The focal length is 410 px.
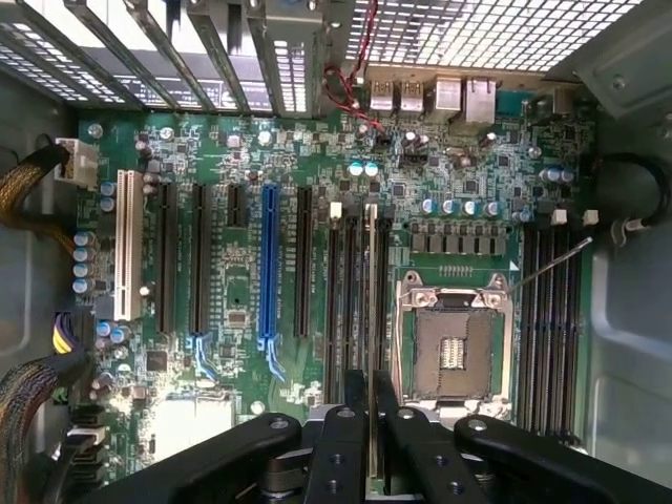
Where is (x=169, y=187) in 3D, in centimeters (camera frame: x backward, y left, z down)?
(-23.7, 9.5, -4.0)

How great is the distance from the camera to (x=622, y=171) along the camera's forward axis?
24.1 cm

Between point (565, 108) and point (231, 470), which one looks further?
point (565, 108)

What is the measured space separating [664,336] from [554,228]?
0.079 m

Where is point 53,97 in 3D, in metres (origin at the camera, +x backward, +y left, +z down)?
(-0.225, 0.156, -0.088)

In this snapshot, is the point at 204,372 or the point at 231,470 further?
the point at 204,372

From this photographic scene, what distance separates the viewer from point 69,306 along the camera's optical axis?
0.243m

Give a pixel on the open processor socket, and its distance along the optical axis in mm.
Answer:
[459,338], 259 mm

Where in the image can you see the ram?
(371, 294)

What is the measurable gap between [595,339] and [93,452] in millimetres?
316

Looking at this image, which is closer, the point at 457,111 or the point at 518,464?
the point at 518,464

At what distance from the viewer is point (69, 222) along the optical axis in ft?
0.790

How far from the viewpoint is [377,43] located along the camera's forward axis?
7.69 inches

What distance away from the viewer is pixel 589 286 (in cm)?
26.5

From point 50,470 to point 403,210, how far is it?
24.1 cm

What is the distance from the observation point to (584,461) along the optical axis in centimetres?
8.4

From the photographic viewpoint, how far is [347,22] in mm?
174

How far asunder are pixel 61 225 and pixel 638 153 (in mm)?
330

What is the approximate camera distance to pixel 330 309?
9.96 inches
